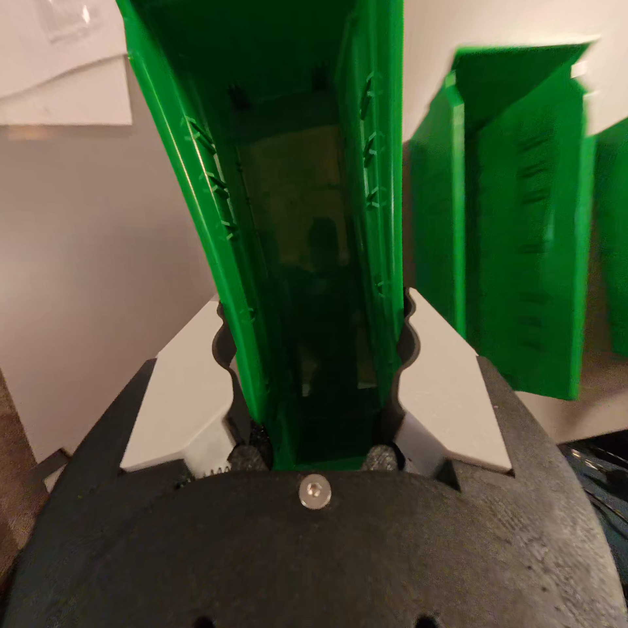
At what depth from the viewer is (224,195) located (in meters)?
0.148

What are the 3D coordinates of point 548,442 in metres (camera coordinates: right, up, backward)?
(0.055, -0.030, -0.062)

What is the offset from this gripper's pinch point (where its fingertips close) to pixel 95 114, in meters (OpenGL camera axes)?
(-0.217, 0.181, -0.108)

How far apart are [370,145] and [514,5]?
0.328 metres

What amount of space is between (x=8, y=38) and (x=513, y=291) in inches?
21.37

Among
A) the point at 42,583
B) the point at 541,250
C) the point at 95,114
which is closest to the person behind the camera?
the point at 42,583

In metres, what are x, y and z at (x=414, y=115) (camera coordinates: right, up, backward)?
(0.107, 0.212, -0.282)

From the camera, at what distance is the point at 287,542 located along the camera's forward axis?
4.4cm

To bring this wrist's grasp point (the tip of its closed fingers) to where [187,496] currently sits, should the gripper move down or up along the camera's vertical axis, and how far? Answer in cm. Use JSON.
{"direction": "down", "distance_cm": 5.1}

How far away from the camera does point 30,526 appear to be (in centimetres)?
114.2

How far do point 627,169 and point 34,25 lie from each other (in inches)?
23.41

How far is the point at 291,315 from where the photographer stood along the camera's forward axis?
0.221 meters

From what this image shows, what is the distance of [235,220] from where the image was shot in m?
0.159

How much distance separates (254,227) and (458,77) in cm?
19.7

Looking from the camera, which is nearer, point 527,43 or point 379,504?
point 379,504

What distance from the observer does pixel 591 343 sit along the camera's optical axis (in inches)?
13.26

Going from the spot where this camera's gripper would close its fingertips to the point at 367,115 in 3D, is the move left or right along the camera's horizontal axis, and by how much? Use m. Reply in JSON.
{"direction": "right", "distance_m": 0.027}

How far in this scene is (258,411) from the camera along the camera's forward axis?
150 mm

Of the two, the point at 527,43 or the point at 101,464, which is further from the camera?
the point at 527,43

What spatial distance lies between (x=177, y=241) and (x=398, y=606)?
317mm

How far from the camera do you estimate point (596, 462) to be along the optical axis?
379 millimetres

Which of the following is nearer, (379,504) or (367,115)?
(379,504)

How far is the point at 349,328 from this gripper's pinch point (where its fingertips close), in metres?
0.081

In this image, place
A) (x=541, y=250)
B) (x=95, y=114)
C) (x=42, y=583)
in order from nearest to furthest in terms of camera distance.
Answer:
(x=42, y=583) → (x=541, y=250) → (x=95, y=114)

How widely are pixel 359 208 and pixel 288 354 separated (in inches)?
5.10

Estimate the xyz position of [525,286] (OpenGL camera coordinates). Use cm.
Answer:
(20.7, 2.7, -25.8)

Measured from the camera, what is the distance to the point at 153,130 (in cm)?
26.7
